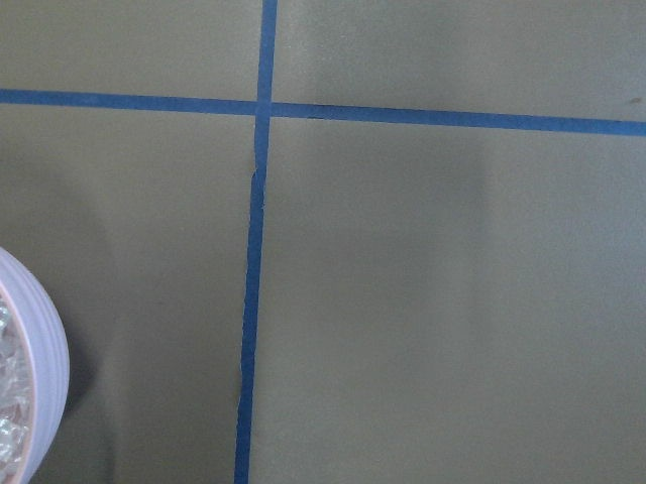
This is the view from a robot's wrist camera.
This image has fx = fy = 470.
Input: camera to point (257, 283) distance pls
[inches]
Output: Approximately 12.8 in.
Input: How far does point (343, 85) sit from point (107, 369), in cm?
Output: Approximately 25.8 cm.
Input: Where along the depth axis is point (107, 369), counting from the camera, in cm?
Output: Approximately 32.3 cm.
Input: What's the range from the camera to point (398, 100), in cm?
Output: Approximately 32.8 cm.
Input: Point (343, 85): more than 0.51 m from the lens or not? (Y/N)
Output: N.
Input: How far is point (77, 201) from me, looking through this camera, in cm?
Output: Approximately 32.5 cm.
